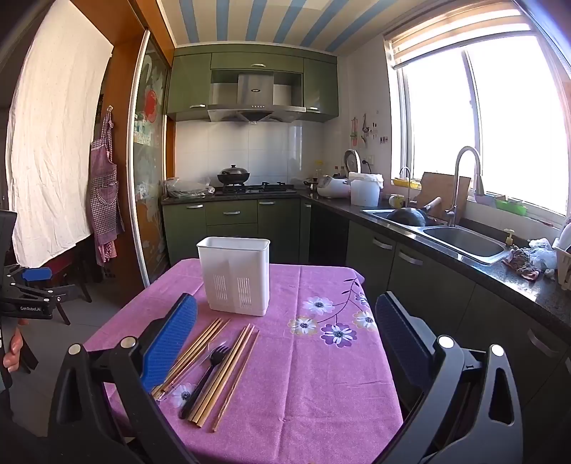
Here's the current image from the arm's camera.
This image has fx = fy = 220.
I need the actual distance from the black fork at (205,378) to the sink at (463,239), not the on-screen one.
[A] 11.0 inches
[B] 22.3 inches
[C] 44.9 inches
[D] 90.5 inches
C
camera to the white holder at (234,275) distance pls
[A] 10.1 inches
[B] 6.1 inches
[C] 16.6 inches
C
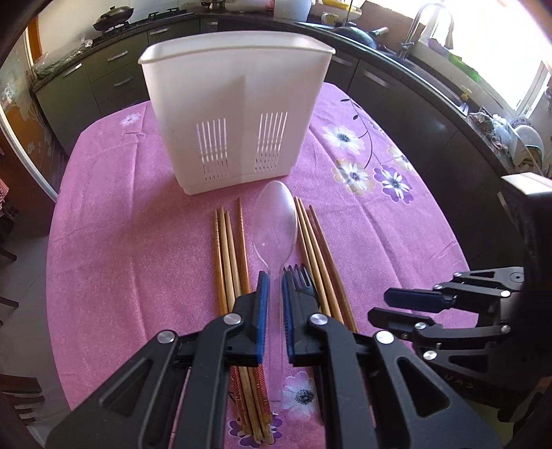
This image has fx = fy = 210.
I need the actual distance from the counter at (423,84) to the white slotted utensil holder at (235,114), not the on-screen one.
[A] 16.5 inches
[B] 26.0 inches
B
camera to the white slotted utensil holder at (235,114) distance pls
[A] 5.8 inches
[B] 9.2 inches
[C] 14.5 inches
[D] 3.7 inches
A
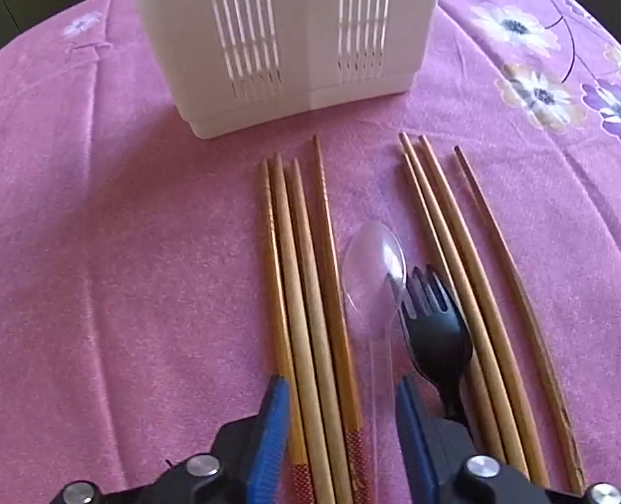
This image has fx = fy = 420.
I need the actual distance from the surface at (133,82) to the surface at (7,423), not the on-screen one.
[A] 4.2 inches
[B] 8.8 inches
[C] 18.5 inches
B
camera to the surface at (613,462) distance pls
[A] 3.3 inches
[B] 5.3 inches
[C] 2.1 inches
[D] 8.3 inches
B
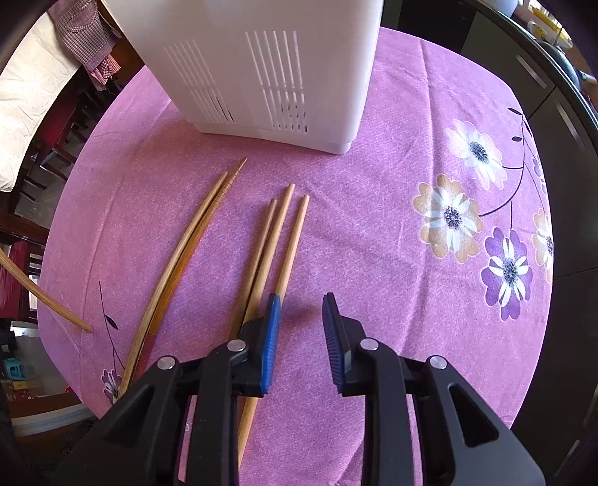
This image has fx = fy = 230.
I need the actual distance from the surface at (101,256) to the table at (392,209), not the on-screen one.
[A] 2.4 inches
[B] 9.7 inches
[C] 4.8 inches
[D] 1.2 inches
B
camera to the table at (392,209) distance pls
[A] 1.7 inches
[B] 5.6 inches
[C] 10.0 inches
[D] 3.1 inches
B
